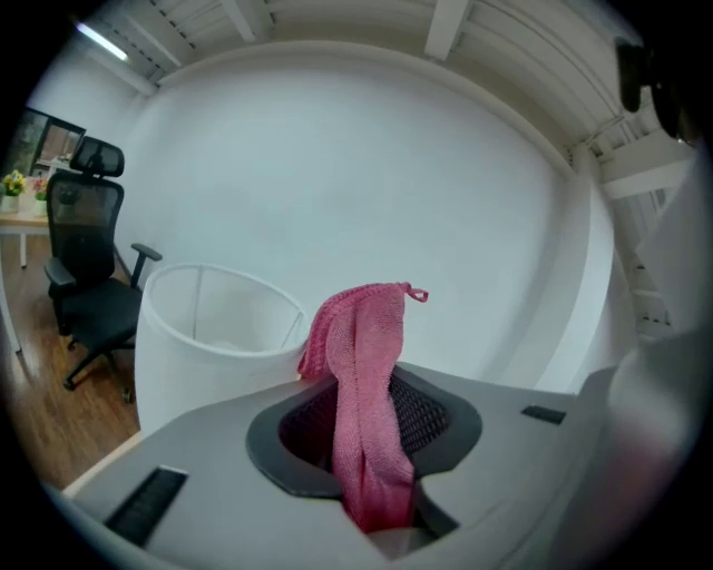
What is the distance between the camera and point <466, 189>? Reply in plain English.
Roughly 70.8 cm.

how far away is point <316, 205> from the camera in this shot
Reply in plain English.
Its depth is about 74.8 cm.

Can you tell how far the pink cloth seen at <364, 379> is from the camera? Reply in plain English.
Looks like 9.0 cm.

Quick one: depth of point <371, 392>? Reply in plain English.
About 8.6 cm from the camera.

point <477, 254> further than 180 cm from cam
nope

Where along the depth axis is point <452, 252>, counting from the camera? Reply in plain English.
It's roughly 76.4 cm from the lens.

